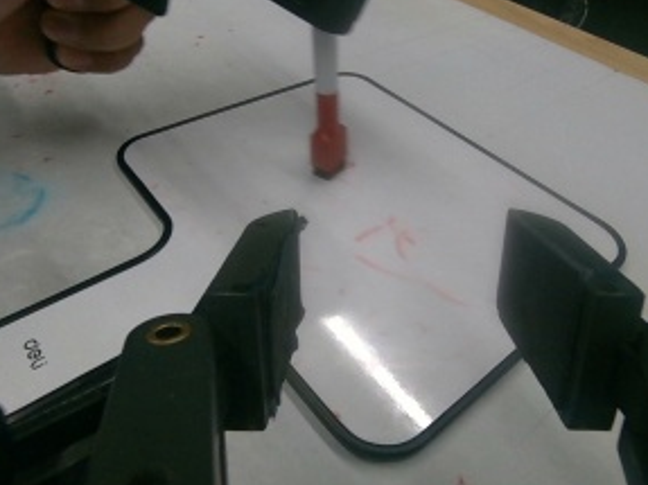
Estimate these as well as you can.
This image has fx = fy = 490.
(1) What's the camera's distance to point (473, 91)?
Solution: The camera is separated from point (473, 91) by 31.2 cm.
(2) How far away does point (538, 62) sit from the point where this was shot?
Solution: Point (538, 62) sits 34.7 cm from the camera.
(3) Of point (592, 350) and point (19, 409), is the latter farther from the camera?
Solution: Yes.
